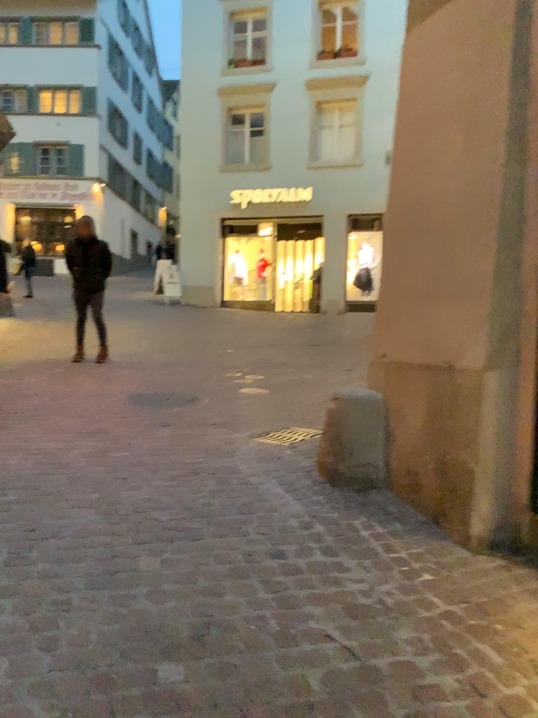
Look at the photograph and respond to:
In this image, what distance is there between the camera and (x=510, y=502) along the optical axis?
2.65 metres

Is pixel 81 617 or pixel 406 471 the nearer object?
pixel 81 617

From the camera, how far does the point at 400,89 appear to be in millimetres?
3314

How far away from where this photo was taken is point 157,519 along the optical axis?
2.72 metres

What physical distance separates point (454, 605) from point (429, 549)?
41cm

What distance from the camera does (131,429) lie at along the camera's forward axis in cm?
419

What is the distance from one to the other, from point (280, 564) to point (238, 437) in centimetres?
171

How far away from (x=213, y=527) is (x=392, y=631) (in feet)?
3.15

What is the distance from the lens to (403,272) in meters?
3.21

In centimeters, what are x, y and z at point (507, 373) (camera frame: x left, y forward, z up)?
(-106, 262, -10)

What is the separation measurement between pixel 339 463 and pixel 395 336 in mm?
757

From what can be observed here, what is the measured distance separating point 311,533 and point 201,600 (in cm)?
73

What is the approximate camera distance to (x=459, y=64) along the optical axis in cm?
291

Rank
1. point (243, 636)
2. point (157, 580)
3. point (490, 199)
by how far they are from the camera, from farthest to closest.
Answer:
point (490, 199) → point (157, 580) → point (243, 636)

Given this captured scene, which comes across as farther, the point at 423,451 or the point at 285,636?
the point at 423,451

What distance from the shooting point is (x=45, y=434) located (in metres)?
3.99

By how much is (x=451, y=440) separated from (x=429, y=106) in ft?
5.66

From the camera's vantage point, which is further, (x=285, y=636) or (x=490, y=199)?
(x=490, y=199)

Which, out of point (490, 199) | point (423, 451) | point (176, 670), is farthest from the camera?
point (423, 451)

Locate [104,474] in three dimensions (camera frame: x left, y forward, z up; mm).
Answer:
(898, 3246, -671)

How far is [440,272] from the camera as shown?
2.96 m

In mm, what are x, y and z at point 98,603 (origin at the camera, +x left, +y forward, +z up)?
(584, 2041, -865)

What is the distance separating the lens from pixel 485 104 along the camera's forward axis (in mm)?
2742
